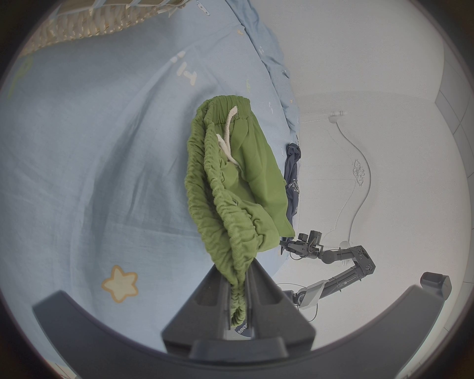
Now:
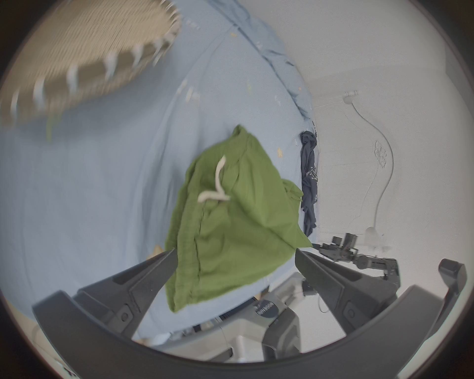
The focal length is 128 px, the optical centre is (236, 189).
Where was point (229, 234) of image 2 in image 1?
moved
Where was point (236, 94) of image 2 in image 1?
[234, 88]
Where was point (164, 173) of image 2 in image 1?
[130, 158]
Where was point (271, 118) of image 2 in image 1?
[263, 122]
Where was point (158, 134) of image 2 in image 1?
[134, 102]
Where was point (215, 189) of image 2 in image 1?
moved
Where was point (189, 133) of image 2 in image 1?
[175, 112]
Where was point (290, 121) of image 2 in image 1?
[279, 130]
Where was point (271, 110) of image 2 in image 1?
[264, 115]
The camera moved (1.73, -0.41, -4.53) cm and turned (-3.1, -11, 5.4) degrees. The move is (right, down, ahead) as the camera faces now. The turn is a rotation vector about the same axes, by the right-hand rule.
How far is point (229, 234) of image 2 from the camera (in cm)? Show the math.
In image 1: it moved, so can't triangulate
Depth by eye ≈ 18.7 cm
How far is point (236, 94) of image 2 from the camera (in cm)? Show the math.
In image 1: (234, 88)
Lens distortion: too large to triangulate
Depth by eye ≈ 25.6 cm
